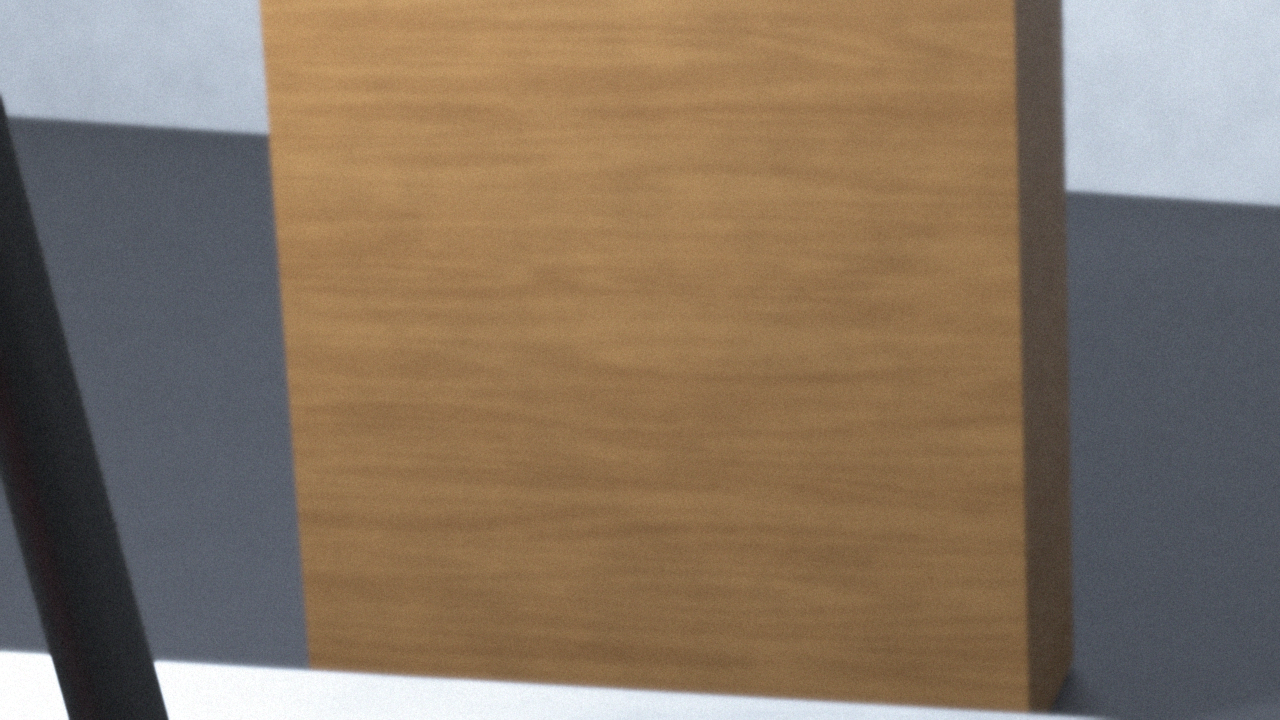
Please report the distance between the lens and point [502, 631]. About 2.66 m
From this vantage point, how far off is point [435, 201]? About 2.59 m
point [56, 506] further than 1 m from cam No
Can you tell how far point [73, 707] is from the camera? About 0.46 m
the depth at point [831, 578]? About 2.58 m
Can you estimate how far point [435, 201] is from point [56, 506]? About 2.14 m
